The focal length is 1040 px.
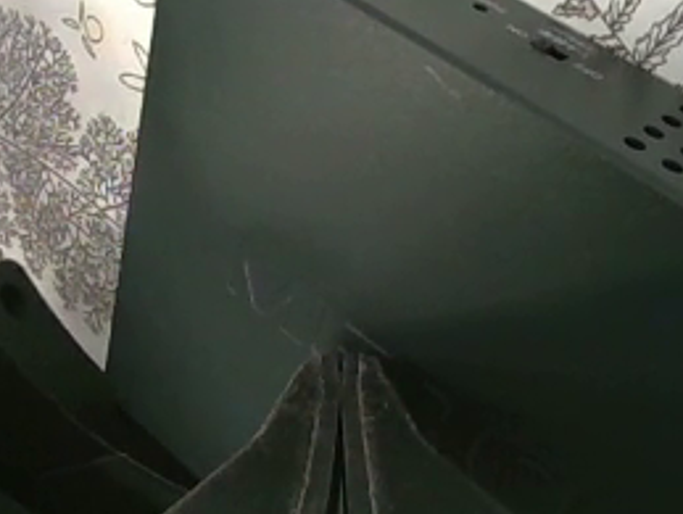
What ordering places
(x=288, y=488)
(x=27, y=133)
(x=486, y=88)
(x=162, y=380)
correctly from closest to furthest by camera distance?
(x=288, y=488) < (x=486, y=88) < (x=162, y=380) < (x=27, y=133)

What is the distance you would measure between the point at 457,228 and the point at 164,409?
0.083 metres

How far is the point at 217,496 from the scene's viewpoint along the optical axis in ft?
0.305

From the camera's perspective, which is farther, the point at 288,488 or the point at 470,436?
the point at 470,436

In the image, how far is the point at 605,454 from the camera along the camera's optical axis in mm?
125

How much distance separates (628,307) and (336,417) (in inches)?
1.38

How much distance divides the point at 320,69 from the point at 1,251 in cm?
15.3

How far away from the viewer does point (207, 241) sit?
16.2 centimetres

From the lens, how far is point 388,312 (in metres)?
0.141

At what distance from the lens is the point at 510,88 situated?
11.8 cm

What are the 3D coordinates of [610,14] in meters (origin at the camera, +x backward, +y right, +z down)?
(-0.133, 0.035, -0.031)

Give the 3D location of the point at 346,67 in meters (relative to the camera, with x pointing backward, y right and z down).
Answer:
(-0.131, 0.001, -0.024)

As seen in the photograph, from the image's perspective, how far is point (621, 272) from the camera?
115 millimetres

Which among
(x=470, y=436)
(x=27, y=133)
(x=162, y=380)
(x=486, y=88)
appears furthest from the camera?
(x=27, y=133)

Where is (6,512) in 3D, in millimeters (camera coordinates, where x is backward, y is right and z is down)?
(-165, -53, 41)

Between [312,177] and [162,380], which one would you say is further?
[162,380]

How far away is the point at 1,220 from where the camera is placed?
10.04 inches

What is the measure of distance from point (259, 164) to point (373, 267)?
0.90 inches

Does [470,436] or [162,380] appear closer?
[470,436]

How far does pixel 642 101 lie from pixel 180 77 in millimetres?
67

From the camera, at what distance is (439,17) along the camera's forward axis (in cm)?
12.9

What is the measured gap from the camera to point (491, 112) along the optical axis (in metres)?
0.119

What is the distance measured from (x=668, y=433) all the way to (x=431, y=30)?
0.055 metres
